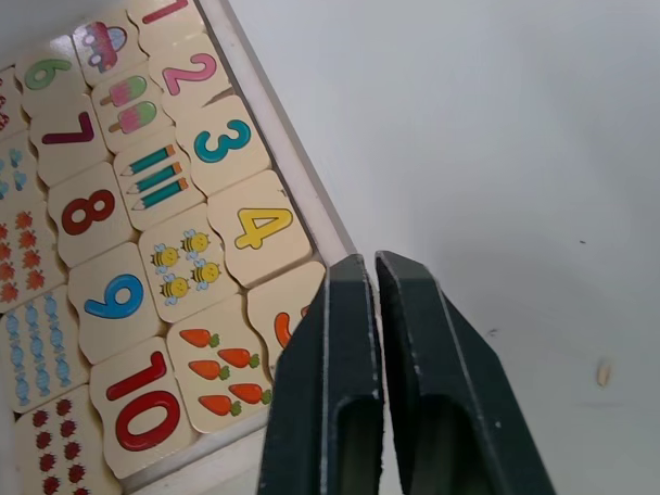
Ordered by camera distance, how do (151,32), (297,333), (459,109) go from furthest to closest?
(151,32)
(459,109)
(297,333)

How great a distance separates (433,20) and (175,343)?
0.492 ft

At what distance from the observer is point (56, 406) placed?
5.32 inches

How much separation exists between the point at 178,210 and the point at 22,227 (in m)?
0.064

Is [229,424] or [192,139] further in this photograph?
[192,139]

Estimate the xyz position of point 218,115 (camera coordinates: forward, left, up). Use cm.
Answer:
(15.7, 4.2, 5.0)

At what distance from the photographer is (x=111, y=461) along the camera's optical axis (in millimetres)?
128

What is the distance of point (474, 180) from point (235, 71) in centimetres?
10.1

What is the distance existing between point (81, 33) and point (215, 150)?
0.310 ft

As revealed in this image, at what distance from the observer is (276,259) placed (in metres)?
0.138

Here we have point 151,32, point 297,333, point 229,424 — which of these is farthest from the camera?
point 151,32

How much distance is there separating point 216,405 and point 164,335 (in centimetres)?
2.9

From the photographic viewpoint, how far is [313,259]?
5.42 inches

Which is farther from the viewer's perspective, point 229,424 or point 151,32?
point 151,32

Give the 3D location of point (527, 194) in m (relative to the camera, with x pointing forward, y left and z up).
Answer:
(0.134, -0.063, 0.017)

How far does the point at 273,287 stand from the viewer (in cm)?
13.6

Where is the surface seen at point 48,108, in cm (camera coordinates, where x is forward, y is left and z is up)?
(17.1, 11.8, 5.8)

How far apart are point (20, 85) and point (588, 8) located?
232 mm

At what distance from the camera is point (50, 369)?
0.139 meters

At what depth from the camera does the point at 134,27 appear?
6.95 inches

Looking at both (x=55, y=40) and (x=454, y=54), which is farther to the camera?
(x=55, y=40)

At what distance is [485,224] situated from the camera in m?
0.134

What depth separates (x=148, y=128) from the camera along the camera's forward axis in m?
0.159
